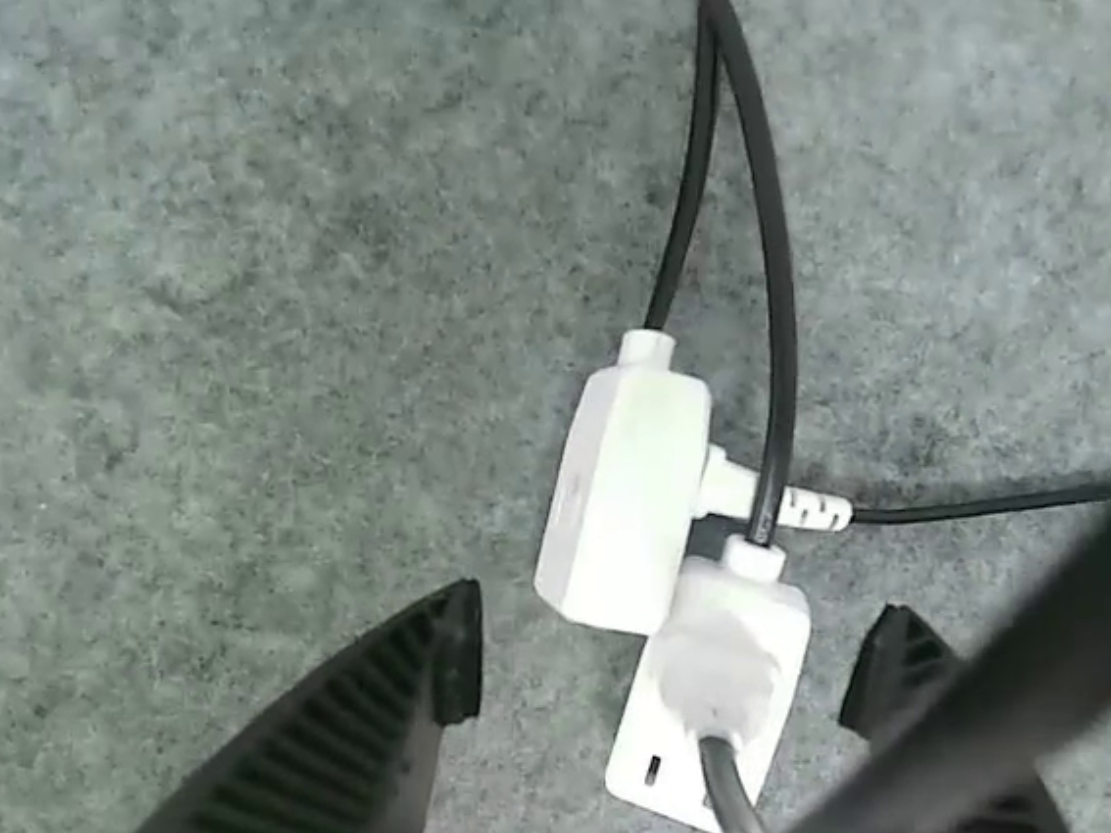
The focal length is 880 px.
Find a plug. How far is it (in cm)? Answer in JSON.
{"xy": [720, 667], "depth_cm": 17.4}
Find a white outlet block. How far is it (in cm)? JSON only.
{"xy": [653, 773], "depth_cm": 18.2}
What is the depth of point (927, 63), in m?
0.19
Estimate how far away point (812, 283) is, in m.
0.19
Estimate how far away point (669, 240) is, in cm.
19.1
